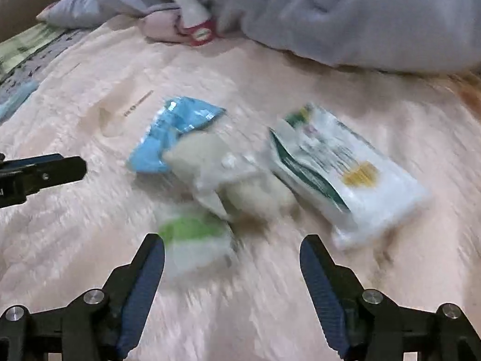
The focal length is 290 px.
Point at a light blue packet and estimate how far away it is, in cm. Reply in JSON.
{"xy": [182, 114], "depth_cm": 30.3}
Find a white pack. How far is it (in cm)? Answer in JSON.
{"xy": [357, 187], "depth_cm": 16.8}
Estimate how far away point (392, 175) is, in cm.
16.5
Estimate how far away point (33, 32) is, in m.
1.115
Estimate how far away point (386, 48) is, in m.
0.208
